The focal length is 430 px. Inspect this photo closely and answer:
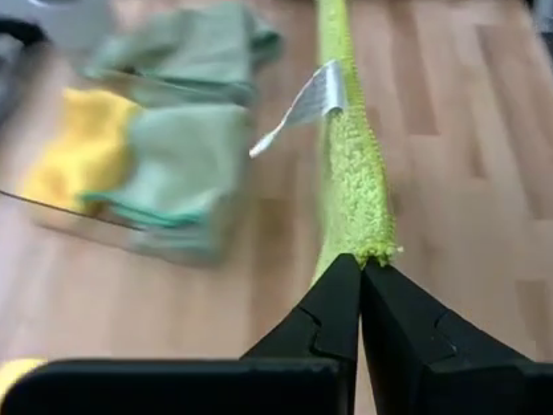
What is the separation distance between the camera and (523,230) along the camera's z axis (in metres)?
0.44

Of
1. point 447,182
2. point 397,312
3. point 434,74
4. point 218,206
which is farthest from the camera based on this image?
point 434,74

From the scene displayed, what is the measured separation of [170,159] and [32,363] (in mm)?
221

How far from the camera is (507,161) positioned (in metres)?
0.49

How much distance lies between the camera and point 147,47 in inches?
22.28

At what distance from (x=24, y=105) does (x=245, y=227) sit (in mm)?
341

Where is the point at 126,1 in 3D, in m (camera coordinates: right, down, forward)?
(-0.227, -0.315, 0.680)

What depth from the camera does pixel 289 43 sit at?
2.020 feet

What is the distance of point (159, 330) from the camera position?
0.42 m

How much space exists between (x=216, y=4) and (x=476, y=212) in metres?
0.46

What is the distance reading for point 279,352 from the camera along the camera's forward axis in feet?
0.20

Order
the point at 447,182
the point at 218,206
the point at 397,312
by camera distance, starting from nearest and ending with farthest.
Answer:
the point at 397,312 < the point at 218,206 < the point at 447,182

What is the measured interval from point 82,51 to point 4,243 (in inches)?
11.53

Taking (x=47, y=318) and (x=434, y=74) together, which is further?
(x=434, y=74)

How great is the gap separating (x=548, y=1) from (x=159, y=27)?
0.56 m

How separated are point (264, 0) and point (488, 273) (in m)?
0.52

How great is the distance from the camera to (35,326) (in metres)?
0.43

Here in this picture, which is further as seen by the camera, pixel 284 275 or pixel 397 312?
pixel 284 275

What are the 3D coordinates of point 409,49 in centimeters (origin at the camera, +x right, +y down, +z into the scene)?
(19.1, -22.7, 59.6)

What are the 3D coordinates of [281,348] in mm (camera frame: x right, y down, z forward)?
(1, 20, 61)

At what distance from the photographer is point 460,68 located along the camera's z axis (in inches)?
22.50

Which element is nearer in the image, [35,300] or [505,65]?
[35,300]

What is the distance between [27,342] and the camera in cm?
42.5
